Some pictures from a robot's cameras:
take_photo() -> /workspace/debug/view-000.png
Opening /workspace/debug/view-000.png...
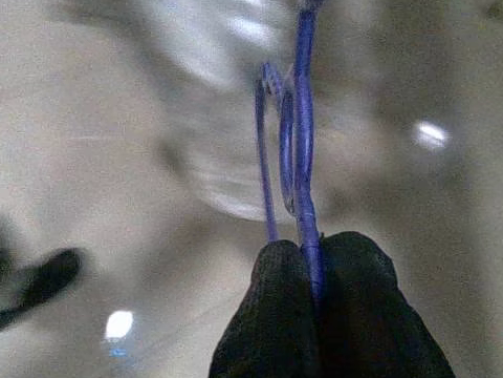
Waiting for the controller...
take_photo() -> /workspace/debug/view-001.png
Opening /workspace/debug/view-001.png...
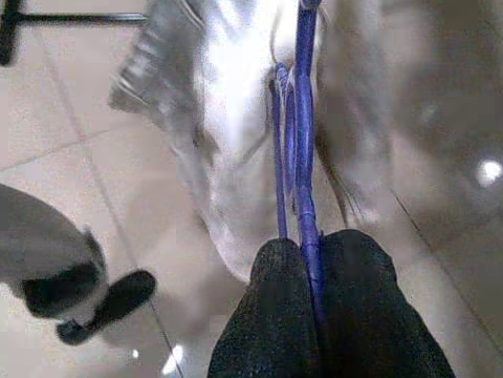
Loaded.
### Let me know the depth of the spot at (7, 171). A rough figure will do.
about 93 centimetres

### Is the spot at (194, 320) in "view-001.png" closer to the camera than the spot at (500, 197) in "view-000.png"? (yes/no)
yes

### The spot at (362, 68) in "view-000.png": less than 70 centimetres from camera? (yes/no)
no

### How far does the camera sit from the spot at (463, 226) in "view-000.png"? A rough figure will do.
about 92 centimetres

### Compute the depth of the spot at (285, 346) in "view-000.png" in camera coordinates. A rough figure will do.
about 6 centimetres

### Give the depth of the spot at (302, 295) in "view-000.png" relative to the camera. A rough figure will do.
about 7 centimetres

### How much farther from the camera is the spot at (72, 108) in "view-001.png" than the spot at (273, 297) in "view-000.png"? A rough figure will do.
93 centimetres

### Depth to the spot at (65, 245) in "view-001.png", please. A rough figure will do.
about 46 centimetres

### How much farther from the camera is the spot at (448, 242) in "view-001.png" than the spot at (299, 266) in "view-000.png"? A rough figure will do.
82 centimetres

